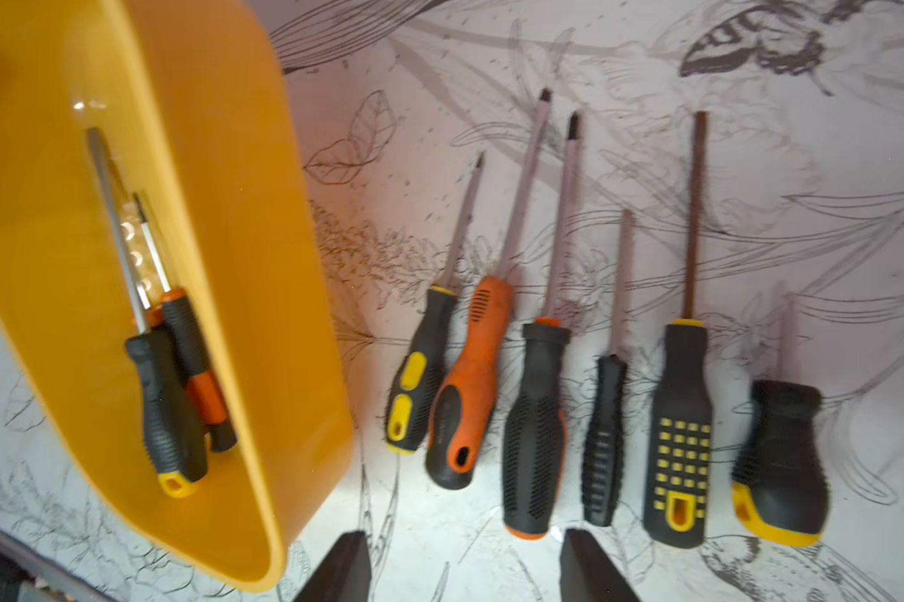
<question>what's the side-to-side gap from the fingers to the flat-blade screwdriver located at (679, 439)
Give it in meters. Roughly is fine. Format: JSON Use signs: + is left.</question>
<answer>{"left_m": -0.09}</answer>
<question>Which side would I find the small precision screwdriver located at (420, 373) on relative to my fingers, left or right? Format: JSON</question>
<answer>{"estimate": "left"}</answer>
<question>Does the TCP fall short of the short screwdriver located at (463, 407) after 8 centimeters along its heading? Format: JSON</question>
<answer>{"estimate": true}</answer>
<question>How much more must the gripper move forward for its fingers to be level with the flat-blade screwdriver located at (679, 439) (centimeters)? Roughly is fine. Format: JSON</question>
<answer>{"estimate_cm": 8}</answer>
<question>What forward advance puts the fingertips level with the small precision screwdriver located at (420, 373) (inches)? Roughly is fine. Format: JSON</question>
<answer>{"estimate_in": 5}</answer>
